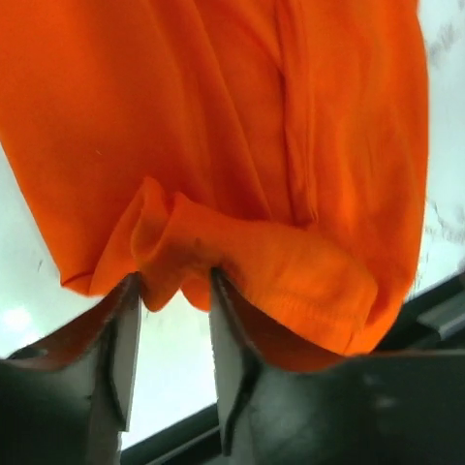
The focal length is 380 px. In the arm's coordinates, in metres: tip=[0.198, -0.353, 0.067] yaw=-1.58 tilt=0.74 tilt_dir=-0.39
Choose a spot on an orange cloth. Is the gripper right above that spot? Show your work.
Orange cloth: pixel (184, 138)
Spot straight below the gripper: (173, 281)
Gap right in the picture: about 0.015 m
Gap up in the picture: about 0.056 m
Picture right, in the arm's axes = (cos(yaw), sin(yaw)) = (cos(-1.58), sin(-1.58)) = (-0.009, -1.000)
Picture up, in the arm's axes = (-sin(yaw), cos(yaw)) = (1.000, -0.009)
Move = gap right * picture right + gap up * picture up = 0.015 * (-0.009, -1.000) + 0.056 * (1.000, -0.009) = (0.056, -0.016) m
Goal = tip + move = (0.198, -0.353) + (0.056, -0.016) = (0.254, -0.369) m
Distance to move = sqrt(0.056^2 + (-0.016)^2) = 0.058 m
Lined up (within 0.02 m)? 0.058 >= 0.02, so no
